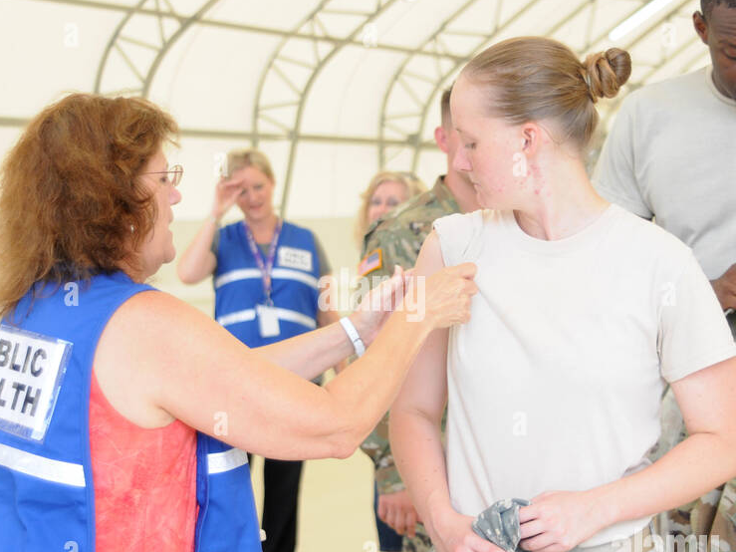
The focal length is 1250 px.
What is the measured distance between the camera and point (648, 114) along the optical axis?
260cm

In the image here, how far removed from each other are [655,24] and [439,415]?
64.1 ft

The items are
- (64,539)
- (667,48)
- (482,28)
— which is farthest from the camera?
(667,48)

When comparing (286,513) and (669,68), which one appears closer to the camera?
(286,513)

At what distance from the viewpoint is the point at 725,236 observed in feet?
8.23

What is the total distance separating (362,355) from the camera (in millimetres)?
1948

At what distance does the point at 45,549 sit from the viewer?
1.61m

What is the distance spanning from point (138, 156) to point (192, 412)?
375 mm

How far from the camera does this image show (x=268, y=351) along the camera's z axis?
7.06 ft

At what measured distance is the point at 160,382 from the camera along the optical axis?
1.64 m

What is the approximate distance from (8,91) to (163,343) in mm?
11633

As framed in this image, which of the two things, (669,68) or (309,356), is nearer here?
(309,356)

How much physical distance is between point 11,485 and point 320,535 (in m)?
4.80

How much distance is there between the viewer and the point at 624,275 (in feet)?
5.99

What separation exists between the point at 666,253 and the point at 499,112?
1.06 ft

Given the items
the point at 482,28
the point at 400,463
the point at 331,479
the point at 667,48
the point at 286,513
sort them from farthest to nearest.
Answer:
the point at 667,48 → the point at 482,28 → the point at 331,479 → the point at 286,513 → the point at 400,463

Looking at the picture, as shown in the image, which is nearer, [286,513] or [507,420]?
[507,420]

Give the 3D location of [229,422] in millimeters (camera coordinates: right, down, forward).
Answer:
(-186, 197, 1667)

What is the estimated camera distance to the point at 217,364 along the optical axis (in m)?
1.65

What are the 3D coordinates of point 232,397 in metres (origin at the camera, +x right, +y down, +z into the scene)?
(-0.18, 0.16, 1.65)

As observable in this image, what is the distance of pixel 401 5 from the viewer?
15826mm

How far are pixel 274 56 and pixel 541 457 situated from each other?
13887mm

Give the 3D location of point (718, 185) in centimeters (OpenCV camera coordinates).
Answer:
(70, -18, 251)
